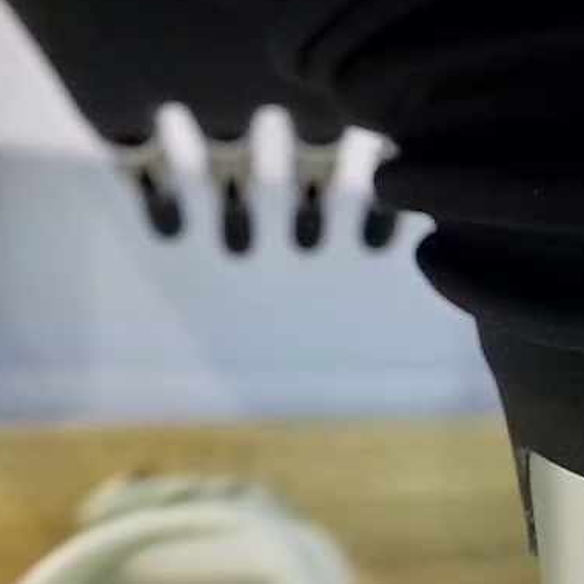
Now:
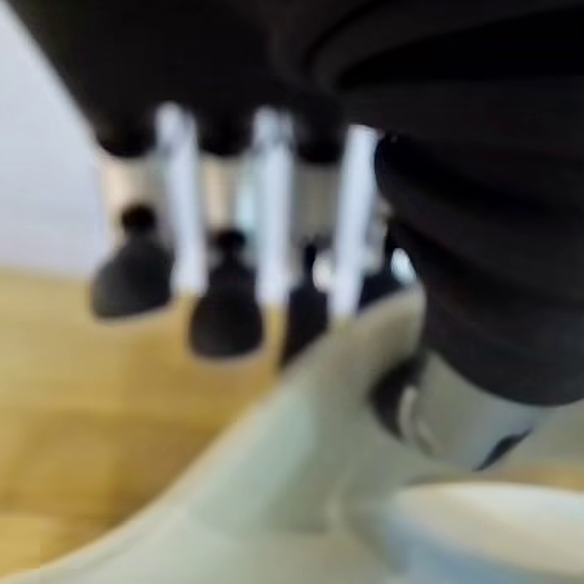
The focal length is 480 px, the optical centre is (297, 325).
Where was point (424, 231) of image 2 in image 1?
on the gripper
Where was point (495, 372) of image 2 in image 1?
on the gripper
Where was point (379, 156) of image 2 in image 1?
on the gripper
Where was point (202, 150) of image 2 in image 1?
on the gripper
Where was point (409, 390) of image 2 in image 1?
on the gripper
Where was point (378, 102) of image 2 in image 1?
on the gripper
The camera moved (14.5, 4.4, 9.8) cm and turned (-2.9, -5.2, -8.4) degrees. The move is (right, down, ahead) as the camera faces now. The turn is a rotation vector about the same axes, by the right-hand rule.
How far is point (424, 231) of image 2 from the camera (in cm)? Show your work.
Same point in image 1: it moves with the camera, so can't triangulate
Depth by eye ≈ 7.4 cm
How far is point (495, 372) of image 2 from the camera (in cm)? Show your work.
Same point in image 1: it moves with the camera, so can't triangulate
Depth by eye ≈ 8.1 cm
